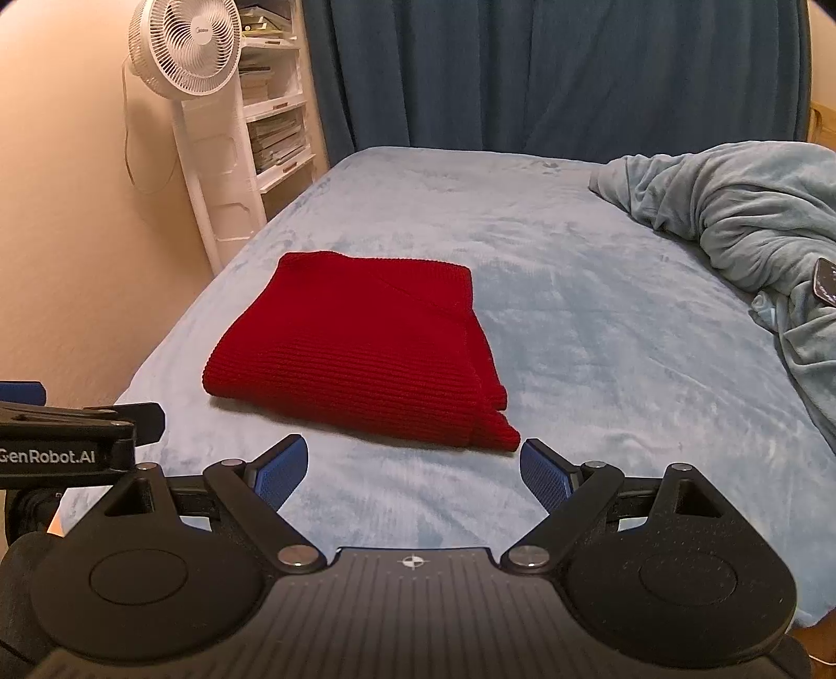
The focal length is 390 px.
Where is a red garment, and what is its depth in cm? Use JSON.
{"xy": [367, 345], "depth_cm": 38.9}
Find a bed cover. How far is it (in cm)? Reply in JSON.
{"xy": [631, 359], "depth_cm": 45.9}
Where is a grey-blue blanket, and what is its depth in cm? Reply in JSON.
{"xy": [712, 194], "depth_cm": 57.2}
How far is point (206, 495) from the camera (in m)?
0.081
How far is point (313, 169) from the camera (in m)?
1.397
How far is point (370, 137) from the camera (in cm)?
131.5
